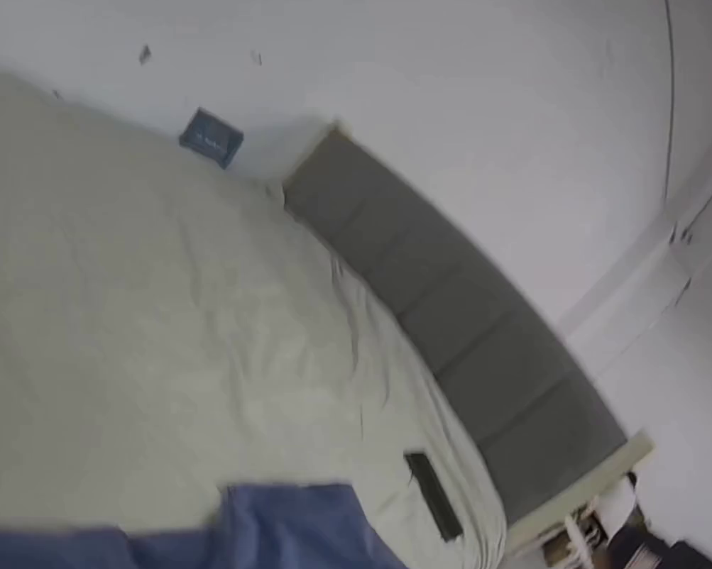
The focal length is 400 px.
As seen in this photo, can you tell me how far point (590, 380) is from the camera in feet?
2.240

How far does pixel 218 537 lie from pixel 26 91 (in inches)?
35.49

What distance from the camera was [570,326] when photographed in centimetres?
401.0

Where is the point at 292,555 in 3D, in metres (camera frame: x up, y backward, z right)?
(-0.184, -0.231, -0.035)

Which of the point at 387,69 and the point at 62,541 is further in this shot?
the point at 387,69

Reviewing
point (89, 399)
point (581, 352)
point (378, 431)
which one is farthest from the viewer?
point (581, 352)

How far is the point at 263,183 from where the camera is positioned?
4.209 feet

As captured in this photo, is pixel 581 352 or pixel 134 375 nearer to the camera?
pixel 134 375

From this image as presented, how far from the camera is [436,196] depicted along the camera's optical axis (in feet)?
6.174

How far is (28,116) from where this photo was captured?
50.2 centimetres

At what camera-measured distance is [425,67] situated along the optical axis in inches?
54.46

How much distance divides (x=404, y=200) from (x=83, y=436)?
0.911 meters

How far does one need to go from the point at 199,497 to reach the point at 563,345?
70.5 centimetres

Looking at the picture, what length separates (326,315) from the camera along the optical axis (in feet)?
2.425

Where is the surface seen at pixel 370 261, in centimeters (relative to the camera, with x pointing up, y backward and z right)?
(5.7, -100.2, 3.7)

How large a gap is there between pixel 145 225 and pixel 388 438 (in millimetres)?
471

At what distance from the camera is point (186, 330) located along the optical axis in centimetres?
39.5

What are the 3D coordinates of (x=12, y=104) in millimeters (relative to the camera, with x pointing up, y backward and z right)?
(370, -502, -557)

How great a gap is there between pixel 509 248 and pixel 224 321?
2421mm

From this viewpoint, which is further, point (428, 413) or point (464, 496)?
point (428, 413)

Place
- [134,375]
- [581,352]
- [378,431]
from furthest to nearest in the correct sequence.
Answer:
[581,352] → [378,431] → [134,375]

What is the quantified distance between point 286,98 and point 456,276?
0.759m

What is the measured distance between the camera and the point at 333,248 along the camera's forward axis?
1075 mm
